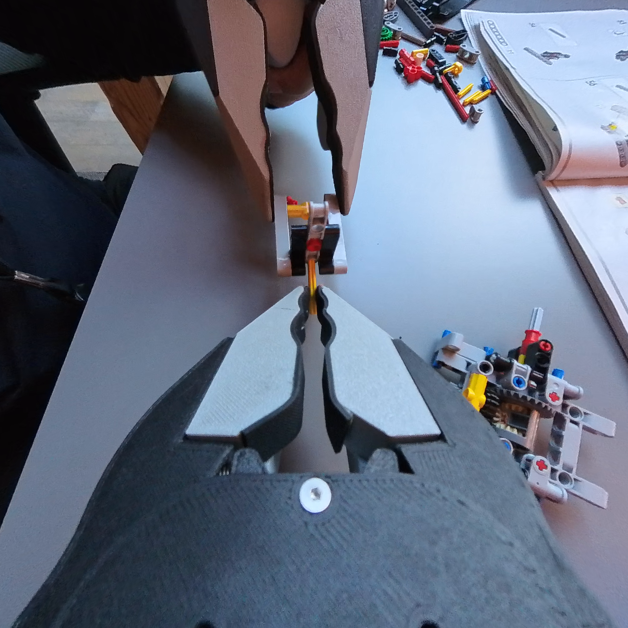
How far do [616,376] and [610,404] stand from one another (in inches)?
0.74

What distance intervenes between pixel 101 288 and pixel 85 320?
0.077 ft

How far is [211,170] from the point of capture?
221 mm

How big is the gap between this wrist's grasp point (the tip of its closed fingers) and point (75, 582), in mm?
130

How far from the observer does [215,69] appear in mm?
127

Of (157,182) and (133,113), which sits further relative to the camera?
(133,113)

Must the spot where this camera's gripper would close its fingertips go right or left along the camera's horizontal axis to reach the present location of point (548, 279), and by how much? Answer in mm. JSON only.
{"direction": "right", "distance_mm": 162}

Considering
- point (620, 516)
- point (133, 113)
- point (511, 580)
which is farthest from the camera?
point (133, 113)

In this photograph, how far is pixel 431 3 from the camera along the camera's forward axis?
1.001 ft

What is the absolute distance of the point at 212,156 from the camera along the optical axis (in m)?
0.227

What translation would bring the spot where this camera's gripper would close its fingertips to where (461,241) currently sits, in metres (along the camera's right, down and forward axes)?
(0.108, -0.039, 0.040)

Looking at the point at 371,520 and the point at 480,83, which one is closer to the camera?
the point at 371,520

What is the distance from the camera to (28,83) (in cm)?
30.2

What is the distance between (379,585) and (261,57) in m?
0.191

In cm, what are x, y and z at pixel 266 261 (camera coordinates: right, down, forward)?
(-3.4, -3.8, 18.8)

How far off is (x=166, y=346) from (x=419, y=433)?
0.155 meters

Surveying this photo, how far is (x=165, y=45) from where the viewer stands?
23.5 centimetres

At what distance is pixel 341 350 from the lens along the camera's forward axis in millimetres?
90

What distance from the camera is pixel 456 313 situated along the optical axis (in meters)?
0.172

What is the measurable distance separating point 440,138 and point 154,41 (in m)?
0.269

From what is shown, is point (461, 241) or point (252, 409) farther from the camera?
point (461, 241)

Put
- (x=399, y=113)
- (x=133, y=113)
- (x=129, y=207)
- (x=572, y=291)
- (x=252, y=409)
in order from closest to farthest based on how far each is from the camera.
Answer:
(x=252, y=409)
(x=572, y=291)
(x=129, y=207)
(x=399, y=113)
(x=133, y=113)

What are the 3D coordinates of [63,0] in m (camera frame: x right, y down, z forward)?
(-0.206, -0.257, 0.216)

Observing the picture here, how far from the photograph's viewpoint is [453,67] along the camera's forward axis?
0.264 m

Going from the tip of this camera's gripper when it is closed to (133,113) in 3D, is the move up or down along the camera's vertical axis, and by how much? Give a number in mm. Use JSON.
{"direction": "up", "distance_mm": 642}

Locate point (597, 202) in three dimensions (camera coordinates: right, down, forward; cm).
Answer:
(21.4, -8.4, 19.9)

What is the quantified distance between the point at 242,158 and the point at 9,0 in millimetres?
278
